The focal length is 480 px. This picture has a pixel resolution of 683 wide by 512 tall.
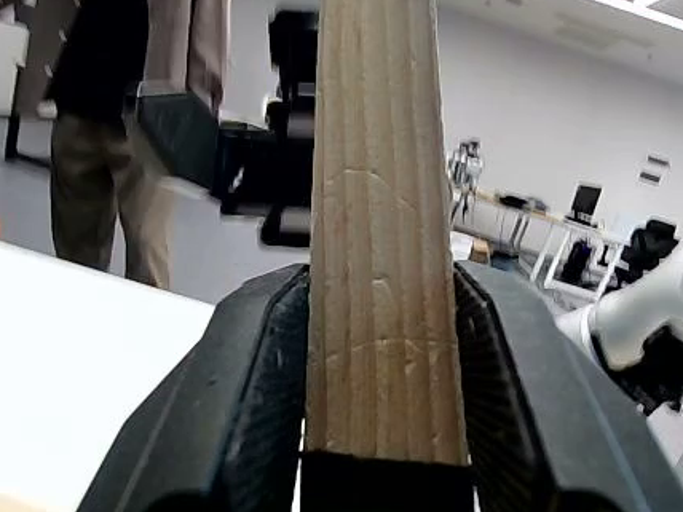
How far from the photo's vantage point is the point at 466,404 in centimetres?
7.9

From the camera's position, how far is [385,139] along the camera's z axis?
0.097 metres

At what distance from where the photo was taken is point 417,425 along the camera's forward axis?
0.080 m

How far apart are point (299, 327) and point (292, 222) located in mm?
130

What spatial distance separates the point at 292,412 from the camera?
76mm

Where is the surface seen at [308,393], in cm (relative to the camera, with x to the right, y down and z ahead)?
(-0.6, 2.4, 8.4)

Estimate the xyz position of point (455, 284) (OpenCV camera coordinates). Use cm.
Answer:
(2.1, 0.5, 8.9)

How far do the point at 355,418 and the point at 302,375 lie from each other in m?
0.012

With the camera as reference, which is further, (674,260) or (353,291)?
(674,260)

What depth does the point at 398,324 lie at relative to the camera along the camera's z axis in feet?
0.280

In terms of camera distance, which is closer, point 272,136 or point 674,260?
point 272,136

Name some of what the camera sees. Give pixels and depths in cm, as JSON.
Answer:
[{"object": "crossbar", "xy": [375, 230], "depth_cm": 9.2}]

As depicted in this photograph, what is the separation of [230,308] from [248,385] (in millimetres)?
18

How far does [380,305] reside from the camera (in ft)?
0.284

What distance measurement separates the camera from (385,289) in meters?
0.087

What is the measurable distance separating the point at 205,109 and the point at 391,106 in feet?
0.374

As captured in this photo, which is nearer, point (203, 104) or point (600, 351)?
point (203, 104)

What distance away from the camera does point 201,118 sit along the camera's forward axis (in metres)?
0.187
